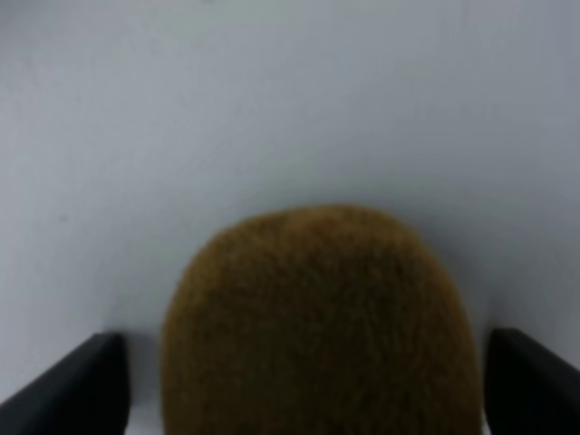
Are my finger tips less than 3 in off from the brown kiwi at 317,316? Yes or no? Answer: Yes
